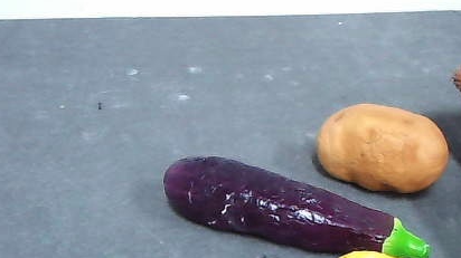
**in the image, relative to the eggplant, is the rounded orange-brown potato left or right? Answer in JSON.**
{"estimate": "right"}

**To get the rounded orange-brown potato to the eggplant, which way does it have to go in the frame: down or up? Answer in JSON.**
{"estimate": "down"}

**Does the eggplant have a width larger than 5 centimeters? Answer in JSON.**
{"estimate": false}

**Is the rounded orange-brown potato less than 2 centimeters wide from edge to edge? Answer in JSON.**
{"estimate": false}

